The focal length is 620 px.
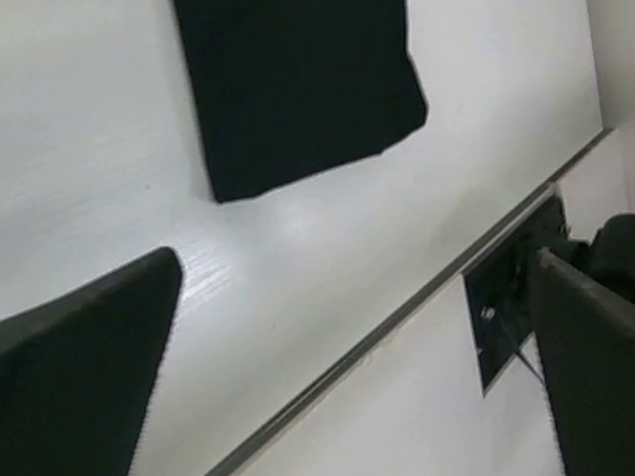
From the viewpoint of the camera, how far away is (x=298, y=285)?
1.334ft

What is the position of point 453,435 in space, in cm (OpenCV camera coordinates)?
(11.7, 16.9, 53.6)

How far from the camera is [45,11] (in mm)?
285

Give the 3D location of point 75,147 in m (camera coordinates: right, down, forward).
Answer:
(-0.113, -0.043, 0.300)

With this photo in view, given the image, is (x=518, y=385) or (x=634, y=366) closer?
(x=634, y=366)

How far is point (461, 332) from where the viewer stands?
53.3cm

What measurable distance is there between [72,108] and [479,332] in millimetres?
389

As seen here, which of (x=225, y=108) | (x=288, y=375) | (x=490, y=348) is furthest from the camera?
(x=490, y=348)

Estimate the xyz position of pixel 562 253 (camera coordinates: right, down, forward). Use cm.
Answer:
(22.1, 1.5, 54.4)

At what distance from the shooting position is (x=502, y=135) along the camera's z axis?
0.572 meters

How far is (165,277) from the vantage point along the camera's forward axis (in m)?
0.145

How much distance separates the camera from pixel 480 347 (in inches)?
21.81

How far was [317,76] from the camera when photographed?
0.384 m

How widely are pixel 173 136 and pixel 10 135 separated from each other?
0.262ft

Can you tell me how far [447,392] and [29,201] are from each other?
36.4 cm

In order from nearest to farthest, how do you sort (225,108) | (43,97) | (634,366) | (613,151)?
(634,366) < (43,97) < (225,108) < (613,151)

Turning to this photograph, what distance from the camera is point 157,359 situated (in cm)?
14.3

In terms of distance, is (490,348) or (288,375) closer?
(288,375)

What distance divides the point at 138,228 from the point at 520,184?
405 mm

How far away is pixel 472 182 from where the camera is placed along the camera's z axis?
0.542 meters

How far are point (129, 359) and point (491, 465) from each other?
0.536 meters

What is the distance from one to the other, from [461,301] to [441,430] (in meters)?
0.108

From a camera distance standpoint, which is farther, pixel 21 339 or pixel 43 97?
pixel 43 97
